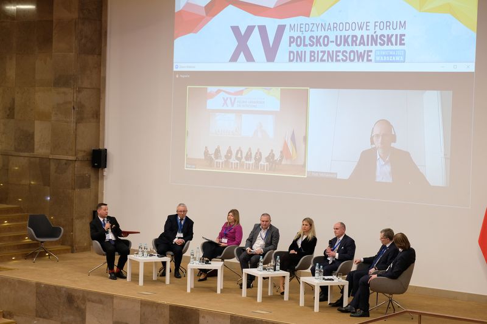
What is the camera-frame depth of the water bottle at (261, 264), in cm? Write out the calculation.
Edges: (260, 256), (260, 270)
Actual span across the line of sight ≈ 23.7 cm
Span in pixels = 270 - 256 = 14 px
Focal length ≈ 1010 px
Distance = focal length · actual span / span in pixels = 1010 · 23.7 / 14 = 1709.8 cm
